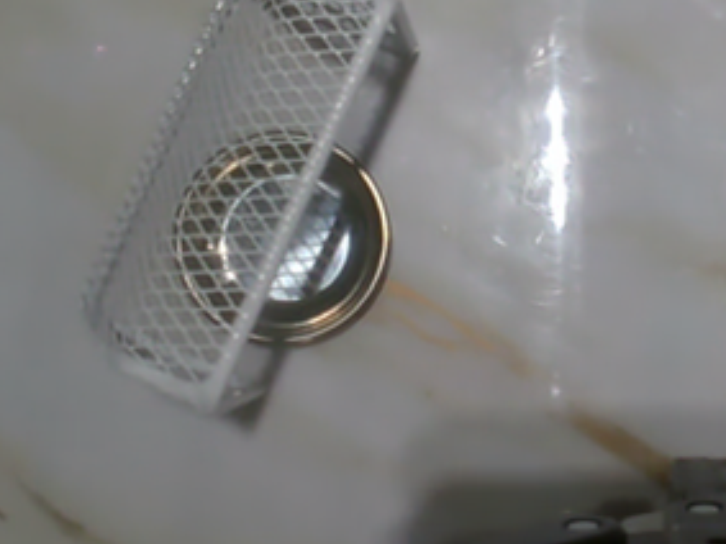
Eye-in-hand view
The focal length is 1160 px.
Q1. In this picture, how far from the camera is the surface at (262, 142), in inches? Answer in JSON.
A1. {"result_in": 13.6}

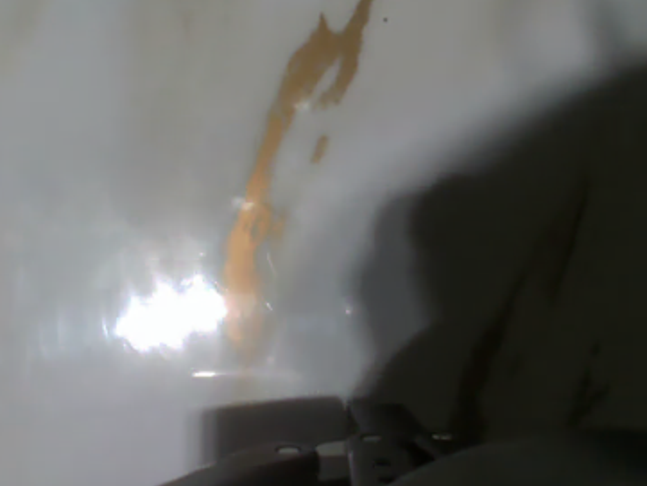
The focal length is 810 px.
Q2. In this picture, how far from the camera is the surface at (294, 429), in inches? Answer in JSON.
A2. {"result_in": 8.6}

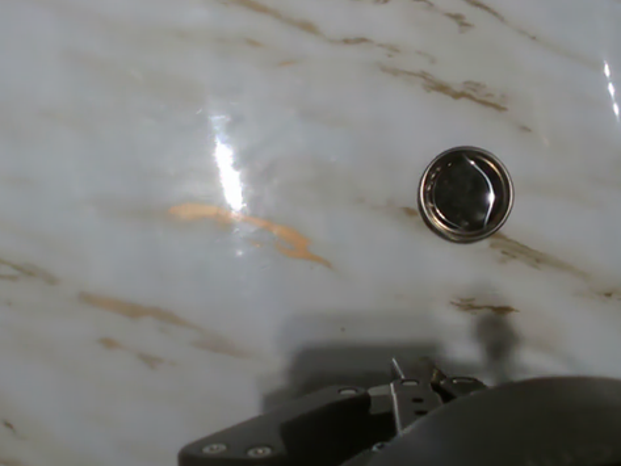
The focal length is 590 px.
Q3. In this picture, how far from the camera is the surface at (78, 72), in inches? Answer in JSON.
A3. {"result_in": 14.7}

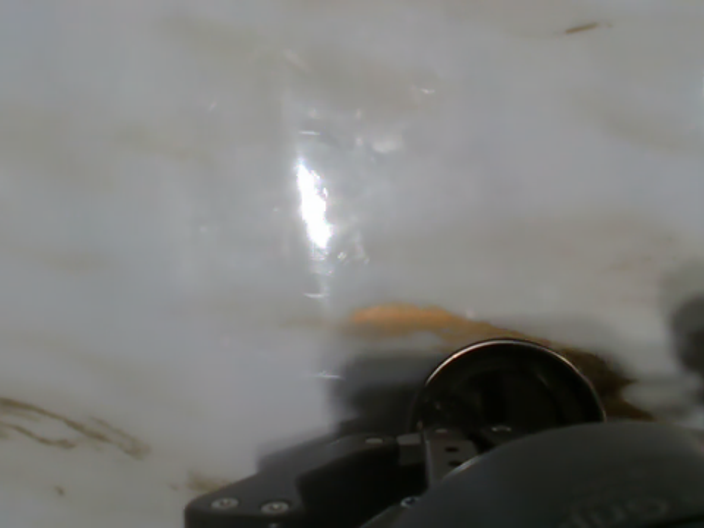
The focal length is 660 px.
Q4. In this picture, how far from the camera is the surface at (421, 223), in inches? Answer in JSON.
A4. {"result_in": 8.6}

